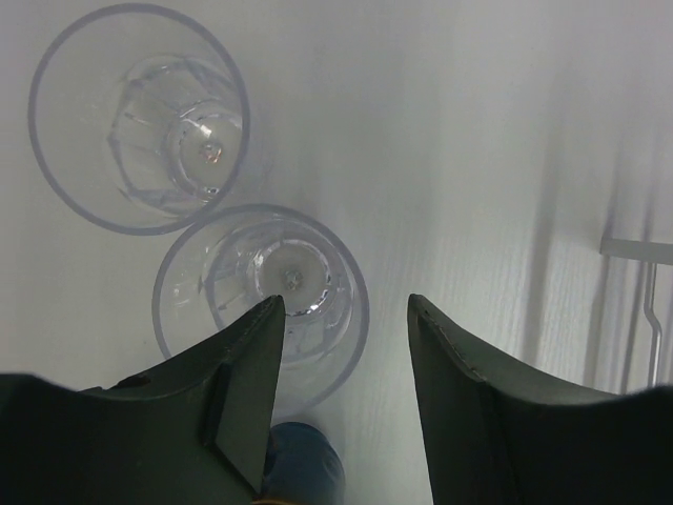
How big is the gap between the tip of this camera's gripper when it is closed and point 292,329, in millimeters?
107

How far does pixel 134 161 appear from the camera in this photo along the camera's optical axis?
24.1 cm

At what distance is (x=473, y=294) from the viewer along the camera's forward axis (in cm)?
24.2

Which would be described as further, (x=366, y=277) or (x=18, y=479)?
(x=366, y=277)

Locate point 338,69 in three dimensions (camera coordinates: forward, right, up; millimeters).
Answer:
(232, -2, 104)

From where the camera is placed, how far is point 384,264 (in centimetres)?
24.2

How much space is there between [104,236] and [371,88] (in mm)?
181

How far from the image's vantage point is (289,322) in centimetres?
24.7

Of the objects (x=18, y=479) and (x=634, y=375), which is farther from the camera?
(x=634, y=375)

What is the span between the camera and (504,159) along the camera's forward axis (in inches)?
9.20

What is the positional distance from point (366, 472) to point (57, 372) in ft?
0.672

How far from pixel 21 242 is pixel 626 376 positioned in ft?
1.232

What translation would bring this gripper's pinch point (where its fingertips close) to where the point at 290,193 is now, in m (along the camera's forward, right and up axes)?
(0.091, -0.031, 0.054)

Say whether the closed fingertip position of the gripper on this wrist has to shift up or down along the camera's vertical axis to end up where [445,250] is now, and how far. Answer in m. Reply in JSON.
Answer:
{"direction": "up", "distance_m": 0.020}

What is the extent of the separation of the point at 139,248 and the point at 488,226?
0.208m

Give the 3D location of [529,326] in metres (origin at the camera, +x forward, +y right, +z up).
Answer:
(0.243, 0.111, -0.044)

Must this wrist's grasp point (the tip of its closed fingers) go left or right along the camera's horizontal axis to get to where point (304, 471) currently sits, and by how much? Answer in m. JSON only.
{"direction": "left", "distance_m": 0.019}

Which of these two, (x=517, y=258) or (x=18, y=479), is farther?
(x=517, y=258)

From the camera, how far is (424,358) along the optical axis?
0.119 meters

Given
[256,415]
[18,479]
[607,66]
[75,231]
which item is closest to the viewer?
[18,479]

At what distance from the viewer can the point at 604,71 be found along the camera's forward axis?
0.744 ft

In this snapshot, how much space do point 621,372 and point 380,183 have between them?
0.603 ft

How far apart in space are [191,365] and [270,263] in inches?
6.33

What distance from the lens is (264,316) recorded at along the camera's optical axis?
120 millimetres

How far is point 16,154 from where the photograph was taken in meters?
0.244

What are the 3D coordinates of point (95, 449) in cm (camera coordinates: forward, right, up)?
(4.6, -2.8, -2.2)

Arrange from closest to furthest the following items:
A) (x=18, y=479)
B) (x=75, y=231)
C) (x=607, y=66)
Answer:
(x=18, y=479) < (x=607, y=66) < (x=75, y=231)
